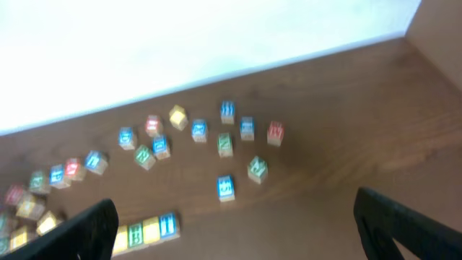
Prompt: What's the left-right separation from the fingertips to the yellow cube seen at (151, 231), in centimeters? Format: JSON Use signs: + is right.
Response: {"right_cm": -14.3}

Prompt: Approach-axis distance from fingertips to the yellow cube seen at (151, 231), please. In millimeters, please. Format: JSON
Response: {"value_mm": 239}

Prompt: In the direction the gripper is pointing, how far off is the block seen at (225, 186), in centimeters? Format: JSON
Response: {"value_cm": 29.7}

